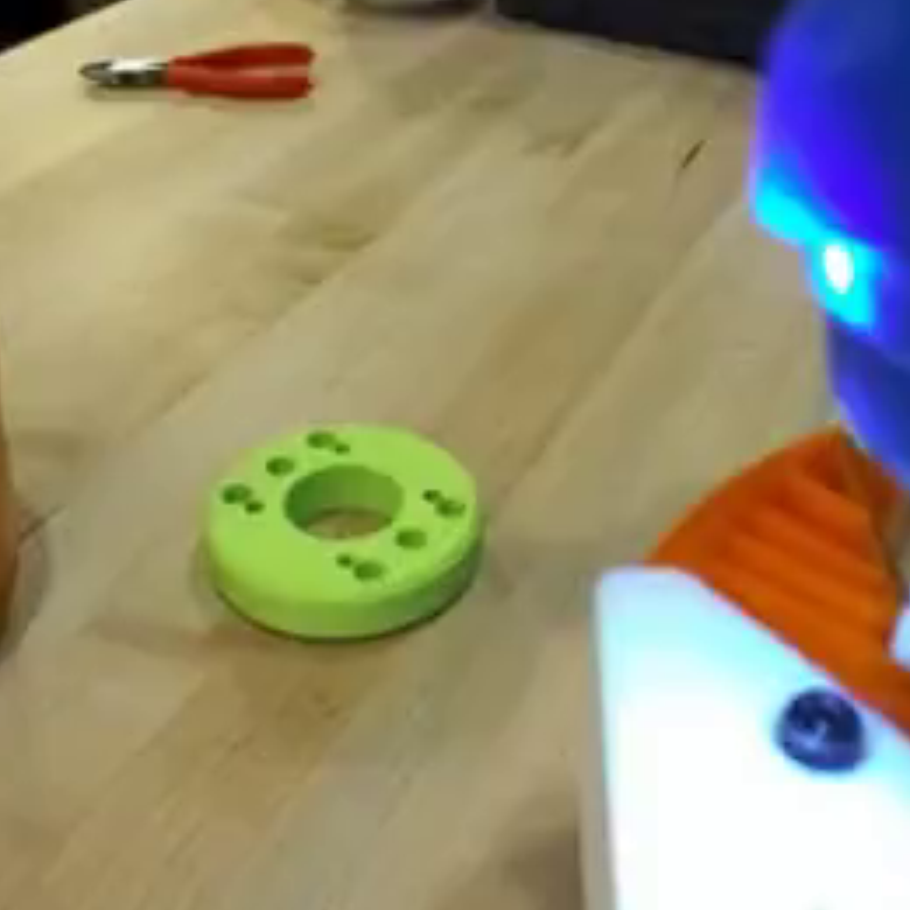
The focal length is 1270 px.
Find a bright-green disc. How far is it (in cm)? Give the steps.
Pixel: (341, 512)
Opposite edges: (204, 532), (481, 532)
Apparent size = 481 - 204 = 277 px
Real size ~ 8.6 cm
Distance from the camera = focal length * real size / apparent size = 1270 * 8.6 / 277 = 39.4 cm
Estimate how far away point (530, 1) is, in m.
0.837
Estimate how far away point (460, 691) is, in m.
0.373
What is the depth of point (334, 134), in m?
0.694
